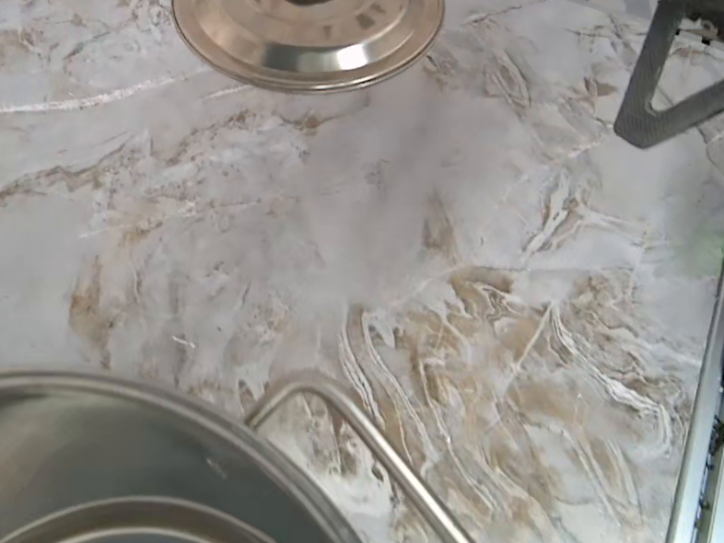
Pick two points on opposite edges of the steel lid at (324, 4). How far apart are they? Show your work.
True span ≈ 26.3 cm
Edge pixels: (172, 4), (442, 4)
Span in the image = 442 - 172 = 270 px
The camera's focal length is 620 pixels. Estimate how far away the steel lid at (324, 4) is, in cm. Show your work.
Distance = focal length * true span / span in the image = 620 * 26.3 / 270 = 60.4 cm
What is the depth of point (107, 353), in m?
0.405
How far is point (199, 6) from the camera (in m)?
0.593
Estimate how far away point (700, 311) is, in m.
0.436
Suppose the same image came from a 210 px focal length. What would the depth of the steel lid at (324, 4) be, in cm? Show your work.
Distance = focal length * true span / span in the image = 210 * 26.3 / 270 = 20.5 cm
